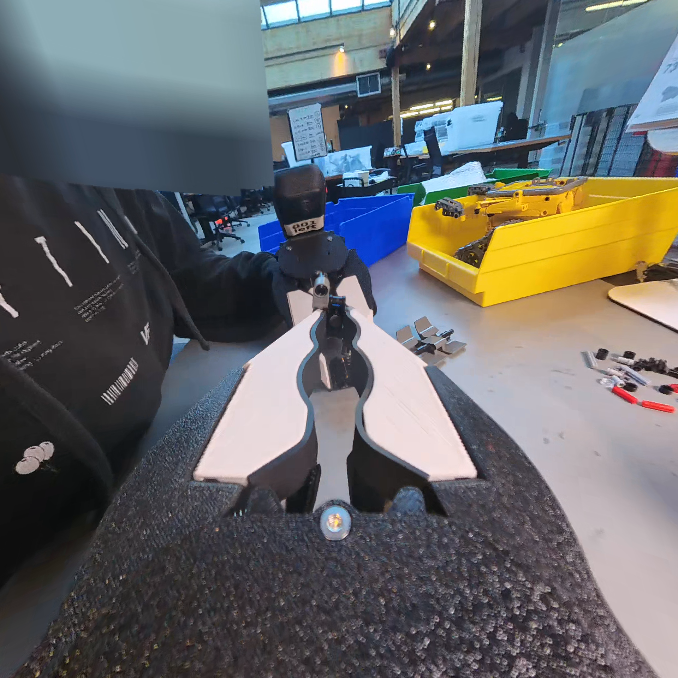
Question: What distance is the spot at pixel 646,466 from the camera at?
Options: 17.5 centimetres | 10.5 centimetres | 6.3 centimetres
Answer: 17.5 centimetres

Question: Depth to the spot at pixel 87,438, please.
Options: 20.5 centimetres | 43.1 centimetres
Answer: 20.5 centimetres

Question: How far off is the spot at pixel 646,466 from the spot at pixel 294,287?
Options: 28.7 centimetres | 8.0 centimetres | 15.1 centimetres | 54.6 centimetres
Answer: 28.7 centimetres

